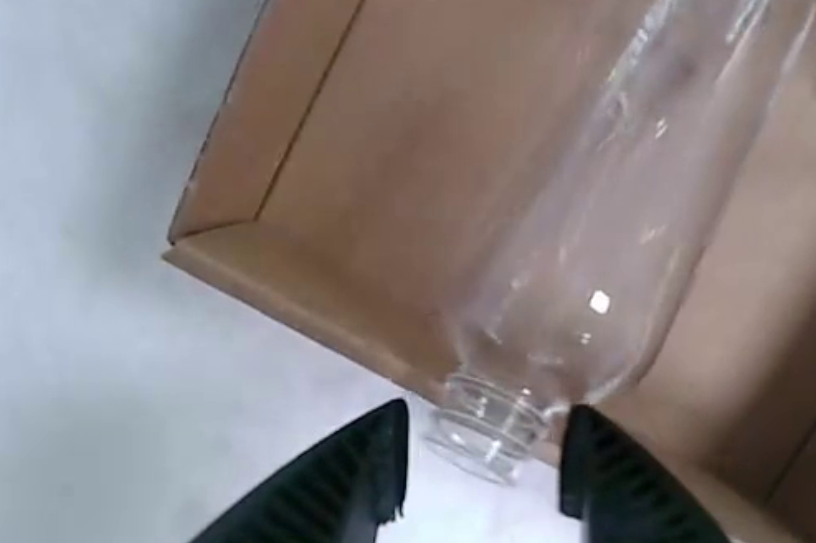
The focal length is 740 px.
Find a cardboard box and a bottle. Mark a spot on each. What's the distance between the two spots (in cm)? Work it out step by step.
Cardboard box: at (805, 396), depth ≈ 19.7 cm
Bottle: at (564, 317), depth ≈ 18.4 cm
Offset across the image ≈ 6.8 cm
Depth offset = 19.7 - 18.4 = 1.3 cm
Straight-line distance = √(offset across the image² + depth offset²) = √(6.8² + 1.3²) = 6.9 cm
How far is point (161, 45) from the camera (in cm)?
18.5
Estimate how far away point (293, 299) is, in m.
0.155
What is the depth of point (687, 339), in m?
0.196
